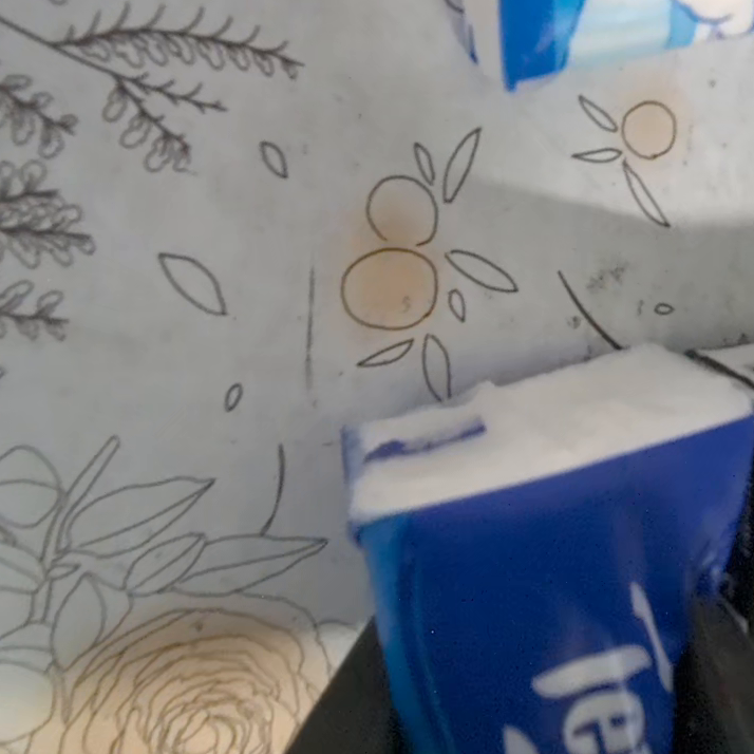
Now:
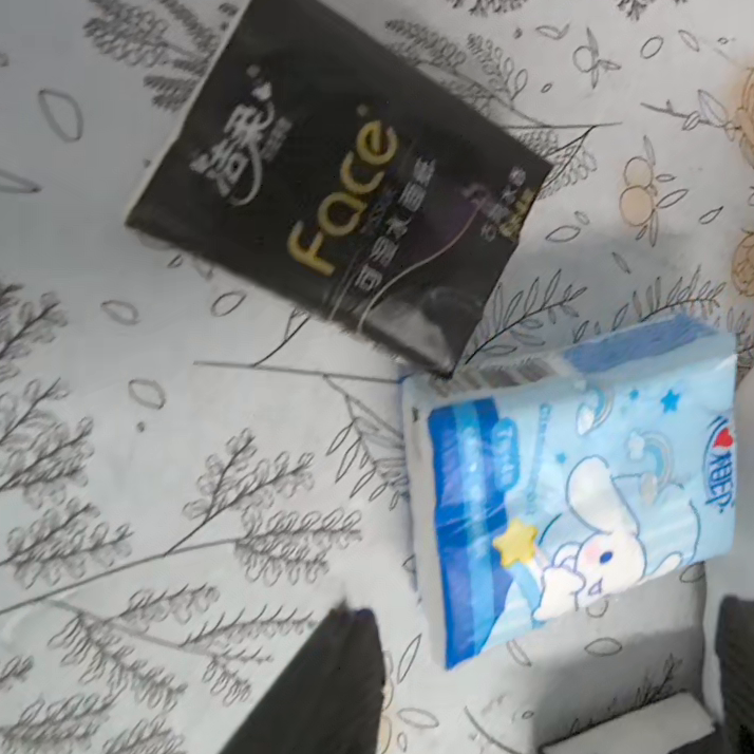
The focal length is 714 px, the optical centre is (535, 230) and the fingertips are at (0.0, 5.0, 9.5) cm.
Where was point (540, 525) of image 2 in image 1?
out of view
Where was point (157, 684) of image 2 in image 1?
[24, 105]
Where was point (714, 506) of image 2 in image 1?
out of view
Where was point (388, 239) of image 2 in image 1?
out of view
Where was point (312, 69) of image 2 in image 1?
out of view
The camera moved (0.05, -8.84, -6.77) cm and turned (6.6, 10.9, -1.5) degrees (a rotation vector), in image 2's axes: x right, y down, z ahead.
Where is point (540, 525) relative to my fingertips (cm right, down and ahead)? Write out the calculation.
Same point in image 1: out of view, so can't triangulate
Depth ~ 14.2 cm
Right of the camera ~ 0.1 cm
Down from the camera ~ 5.5 cm
From the fingertips = (right, down, depth) - fingertips = (0.1, 5.5, 14.2) - (0.0, 5.0, 9.5) = (0.1, 0.5, 4.7) cm
Is that point where the fingertips would close? no
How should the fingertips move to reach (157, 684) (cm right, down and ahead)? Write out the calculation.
Same point in image 1: (24, 105)
Lens distortion: small
Without the rotation = (24, 105) rotated by (-6.6, -10.9, 1.5) degrees = (-202, 157)
Disparity in y = 157 - 684 = -527 px
Pixels from centre = 157 - 230 = -73 px
Depth = (focal length * move down - pixels from centre * move ahead) / disparity = (714 * (-8.84) - (-73) * (-6.77)) / (-527) = (-6311.76 - 494.21) / (-527) = -6805.97 / (-527) = 12.9 cm
Right of the camera ~ -6.9 cm
Down from the camera ~ 7.7 cm
From the fingertips = (right, down, depth) - fingertips = (-6.9, 7.7, 12.9) - (0.0, 5.0, 9.5) = (-6.9, 2.7, 3.4) cm
Is that point where the fingertips would close? no
